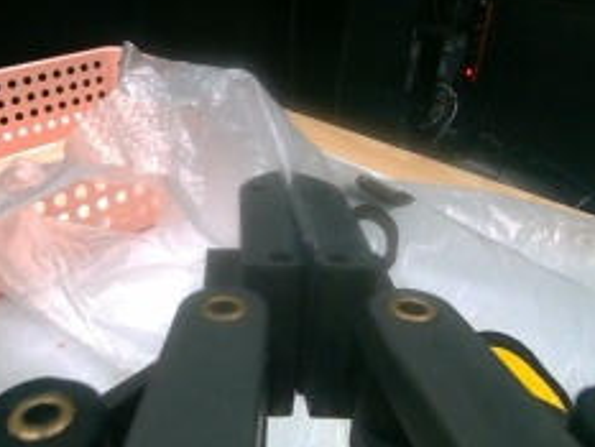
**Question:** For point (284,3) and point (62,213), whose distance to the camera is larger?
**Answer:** point (284,3)

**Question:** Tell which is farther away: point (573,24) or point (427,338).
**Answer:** point (573,24)

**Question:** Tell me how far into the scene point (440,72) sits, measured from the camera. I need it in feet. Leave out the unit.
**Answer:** 6.5

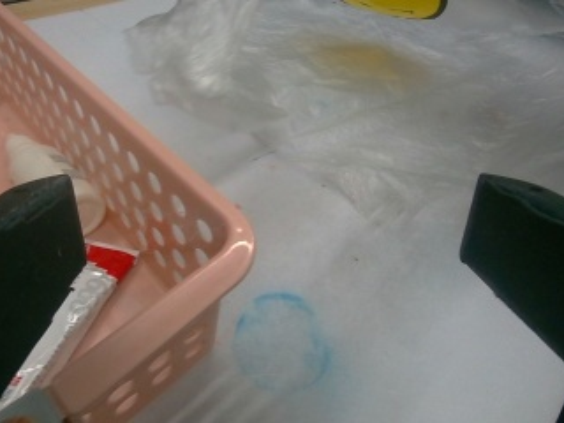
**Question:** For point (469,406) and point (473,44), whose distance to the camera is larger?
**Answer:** point (473,44)

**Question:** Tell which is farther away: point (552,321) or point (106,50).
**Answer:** point (106,50)

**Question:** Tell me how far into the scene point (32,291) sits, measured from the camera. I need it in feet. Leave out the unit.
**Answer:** 0.2

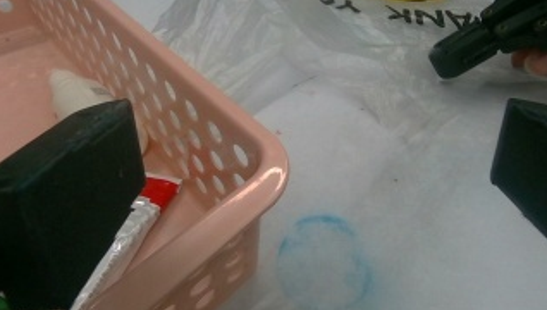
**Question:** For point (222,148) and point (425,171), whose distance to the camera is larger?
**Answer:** point (425,171)

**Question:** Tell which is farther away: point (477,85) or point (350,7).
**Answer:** point (350,7)

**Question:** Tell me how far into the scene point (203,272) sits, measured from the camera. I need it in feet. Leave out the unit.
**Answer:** 0.4

